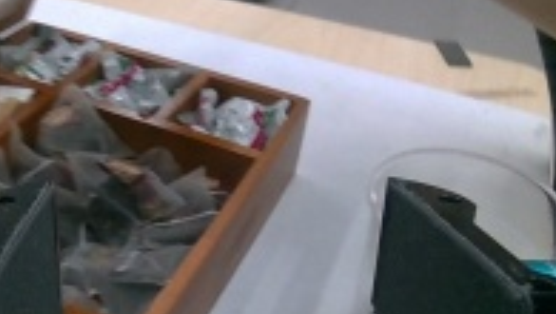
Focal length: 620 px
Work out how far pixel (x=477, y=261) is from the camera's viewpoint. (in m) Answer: approx. 0.088 meters
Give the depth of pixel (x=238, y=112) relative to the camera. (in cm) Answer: approx. 34.1 centimeters
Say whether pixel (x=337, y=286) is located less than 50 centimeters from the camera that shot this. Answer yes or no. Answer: yes
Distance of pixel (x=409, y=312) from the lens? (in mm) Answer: approx. 107 millimeters
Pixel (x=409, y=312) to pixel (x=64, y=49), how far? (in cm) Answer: approx. 32.0 centimeters
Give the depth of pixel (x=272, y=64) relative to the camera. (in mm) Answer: approx. 501 millimeters
